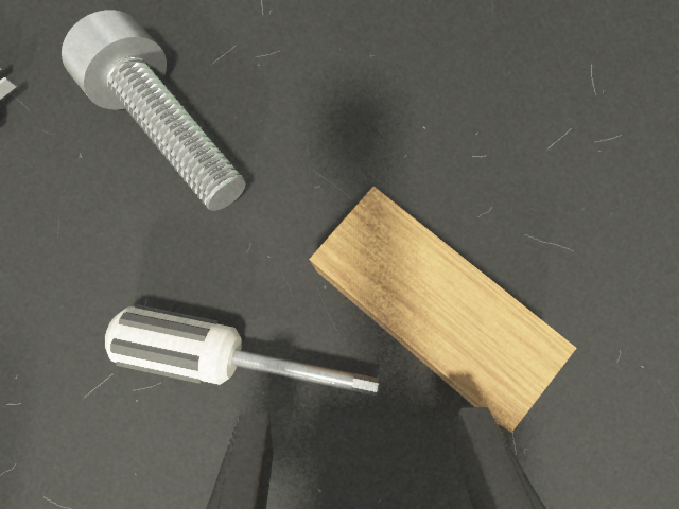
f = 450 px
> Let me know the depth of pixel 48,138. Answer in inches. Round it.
8 inches
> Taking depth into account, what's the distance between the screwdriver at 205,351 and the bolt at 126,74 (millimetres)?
119 millimetres
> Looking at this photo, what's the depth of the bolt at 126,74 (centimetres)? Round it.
19 centimetres
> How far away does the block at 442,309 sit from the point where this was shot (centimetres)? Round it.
16 centimetres
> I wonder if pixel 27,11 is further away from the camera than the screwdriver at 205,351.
yes
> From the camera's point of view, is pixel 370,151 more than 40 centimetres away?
no
